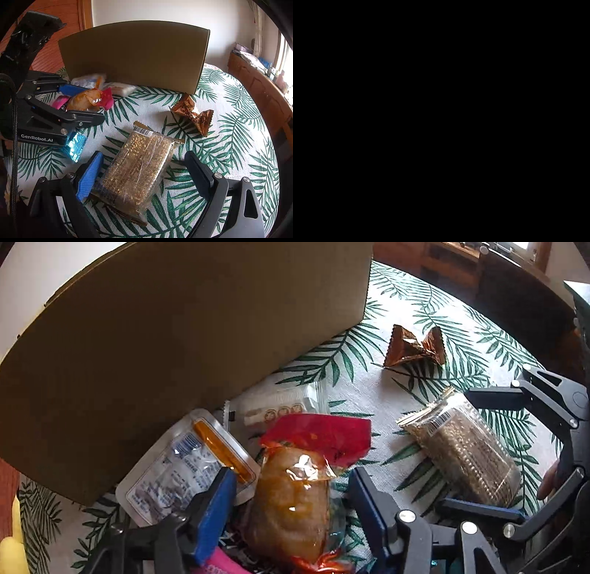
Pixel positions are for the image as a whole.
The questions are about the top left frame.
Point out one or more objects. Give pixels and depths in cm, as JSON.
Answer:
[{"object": "blue foil packet", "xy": [75, 146], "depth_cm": 11.0}, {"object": "sesame bar pack", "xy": [135, 170], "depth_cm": 8.8}, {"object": "leaf-print counter", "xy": [228, 102], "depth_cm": 18.1}, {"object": "copper foil candy", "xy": [193, 113], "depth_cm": 13.3}]

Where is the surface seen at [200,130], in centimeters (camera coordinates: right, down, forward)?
(7.2, 1.1, 13.1)

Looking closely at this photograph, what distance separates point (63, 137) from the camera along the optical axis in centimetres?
8.1

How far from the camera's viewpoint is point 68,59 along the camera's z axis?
188mm

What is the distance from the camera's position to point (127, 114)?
159 mm

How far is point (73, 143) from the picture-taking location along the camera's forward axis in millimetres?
111

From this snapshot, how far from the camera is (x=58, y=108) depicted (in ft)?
0.436

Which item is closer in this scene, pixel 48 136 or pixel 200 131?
pixel 48 136

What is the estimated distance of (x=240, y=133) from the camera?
0.132 m

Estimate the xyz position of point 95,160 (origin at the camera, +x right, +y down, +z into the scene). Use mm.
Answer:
(-44, 36, 91)

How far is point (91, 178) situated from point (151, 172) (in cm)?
5.1

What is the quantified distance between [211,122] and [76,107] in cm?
19.4

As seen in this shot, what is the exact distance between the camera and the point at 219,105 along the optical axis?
17.5cm

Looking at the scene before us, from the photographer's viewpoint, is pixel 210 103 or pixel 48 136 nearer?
pixel 48 136

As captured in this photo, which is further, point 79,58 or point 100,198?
point 79,58

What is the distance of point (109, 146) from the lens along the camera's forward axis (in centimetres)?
12.6

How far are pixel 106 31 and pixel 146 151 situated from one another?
185 mm
